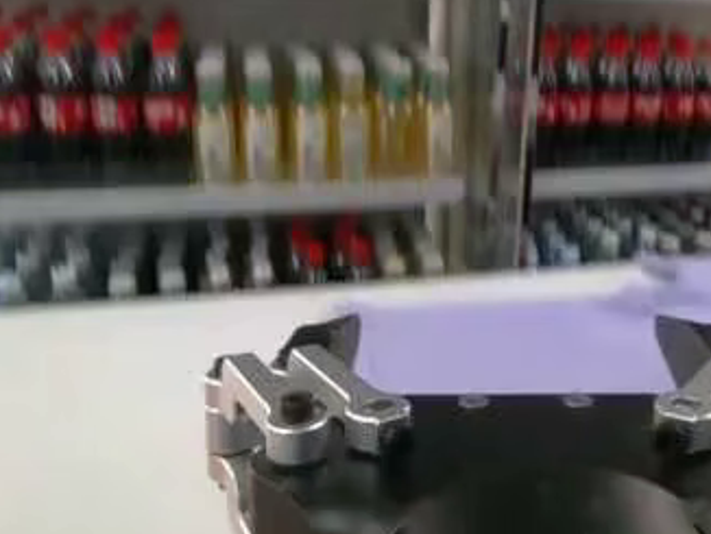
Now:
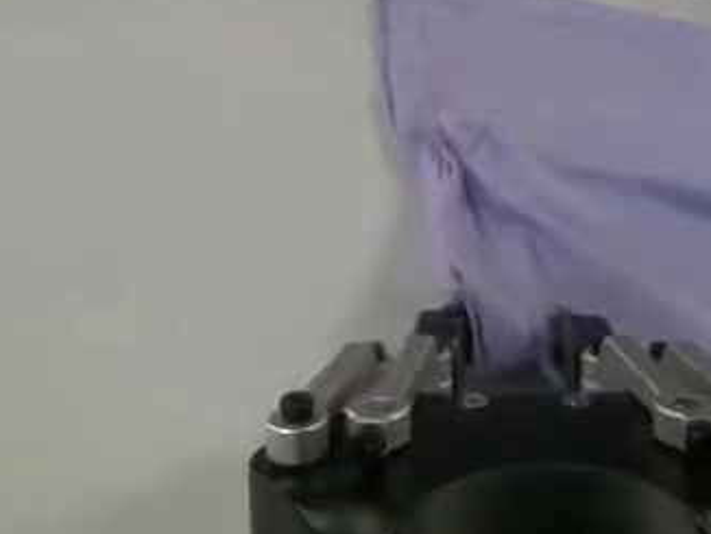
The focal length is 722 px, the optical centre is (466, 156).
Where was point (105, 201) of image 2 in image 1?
out of view
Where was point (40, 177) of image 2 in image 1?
out of view
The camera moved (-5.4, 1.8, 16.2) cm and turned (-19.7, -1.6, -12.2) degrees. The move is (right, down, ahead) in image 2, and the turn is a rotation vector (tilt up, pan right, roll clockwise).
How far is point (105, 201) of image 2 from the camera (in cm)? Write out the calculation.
Same point in image 1: out of view, so can't triangulate
Estimated depth: about 23.3 cm
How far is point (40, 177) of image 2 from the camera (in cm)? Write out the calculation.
Same point in image 1: out of view, so can't triangulate
Estimated depth: about 23.5 cm
